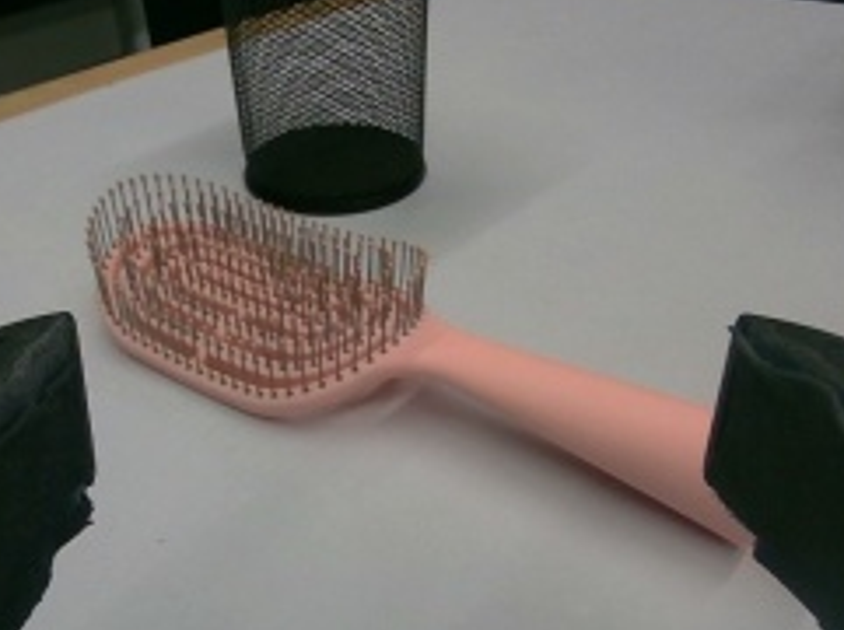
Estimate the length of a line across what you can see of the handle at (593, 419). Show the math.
True size ≈ 2.2 cm
Endpoints: (576, 452), (616, 378)
Size in the image = sqrt((616 - 576)^2 + (452 - 378)^2) = 84 px
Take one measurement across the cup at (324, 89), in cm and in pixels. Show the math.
True size ≈ 8.0 cm
Endpoints: (236, 89), (425, 89)
Size in the image = 425 - 236 = 189 px
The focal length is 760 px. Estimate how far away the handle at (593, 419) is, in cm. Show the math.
Distance from the camera = focal length * true size / size in the image = 760 * 2.2 / 84 = 19.9 cm
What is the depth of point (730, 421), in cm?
9.0
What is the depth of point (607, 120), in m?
0.389
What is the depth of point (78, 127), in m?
0.413
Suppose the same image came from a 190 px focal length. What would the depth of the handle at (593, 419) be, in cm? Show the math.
Distance from the camera = focal length * true size / size in the image = 190 * 2.2 / 84 = 5.0 cm
